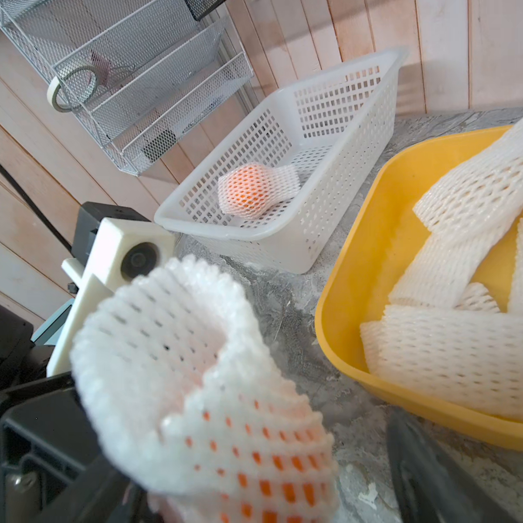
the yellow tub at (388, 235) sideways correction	right by 4.6 in
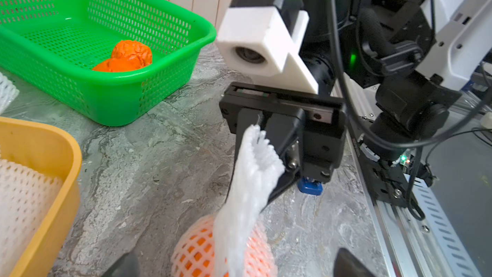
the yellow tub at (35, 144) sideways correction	left by 7.1 in
